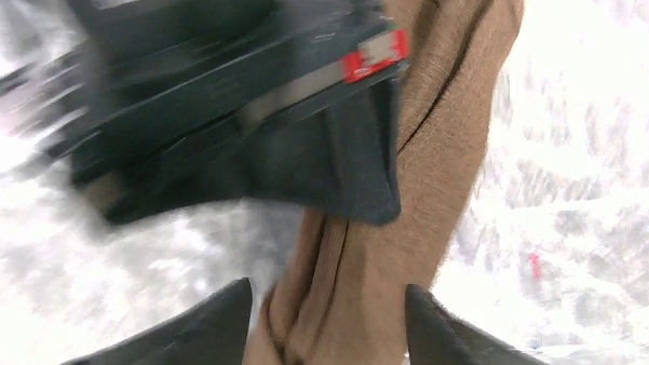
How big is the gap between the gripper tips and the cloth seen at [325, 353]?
79mm

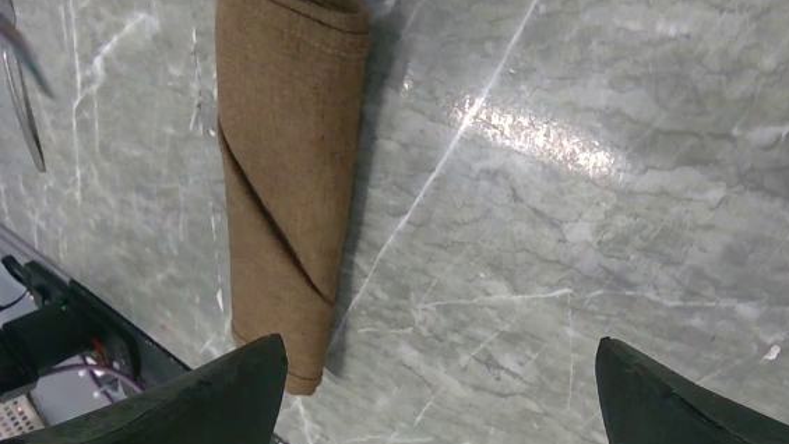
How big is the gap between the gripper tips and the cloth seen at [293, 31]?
162mm

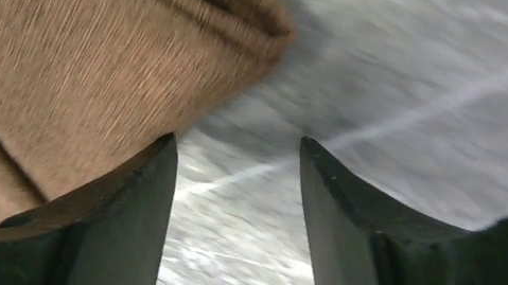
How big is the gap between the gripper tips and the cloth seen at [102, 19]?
65mm

